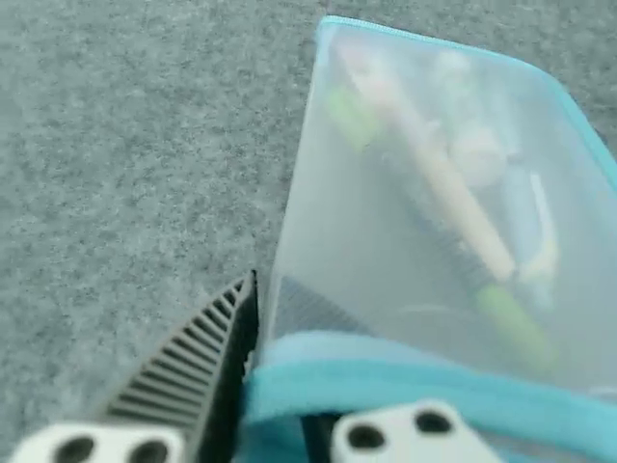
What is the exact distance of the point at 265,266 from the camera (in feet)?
0.630

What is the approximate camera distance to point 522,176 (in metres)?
0.208

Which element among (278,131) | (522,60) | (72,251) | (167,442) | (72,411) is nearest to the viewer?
(167,442)

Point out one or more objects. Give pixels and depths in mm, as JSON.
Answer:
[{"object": "pens", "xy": [435, 173], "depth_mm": 205}]

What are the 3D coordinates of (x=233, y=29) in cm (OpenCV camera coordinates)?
(-4.2, -11.4, 24.6)

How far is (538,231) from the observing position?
0.195 meters

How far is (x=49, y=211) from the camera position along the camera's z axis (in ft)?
0.653

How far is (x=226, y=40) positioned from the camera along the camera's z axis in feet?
0.796

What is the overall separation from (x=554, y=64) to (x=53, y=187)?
0.899ft

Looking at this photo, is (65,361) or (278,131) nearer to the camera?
(65,361)

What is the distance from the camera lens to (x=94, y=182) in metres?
0.206

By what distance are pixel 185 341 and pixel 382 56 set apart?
0.194 meters

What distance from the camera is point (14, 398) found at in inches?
6.62

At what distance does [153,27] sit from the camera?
24.5cm

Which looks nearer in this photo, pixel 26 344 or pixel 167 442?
pixel 167 442

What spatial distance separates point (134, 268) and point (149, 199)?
1.34 inches

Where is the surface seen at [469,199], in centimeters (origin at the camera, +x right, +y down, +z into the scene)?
(7.4, -1.5, 20.0)

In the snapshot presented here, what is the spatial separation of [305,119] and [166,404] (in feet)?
0.544
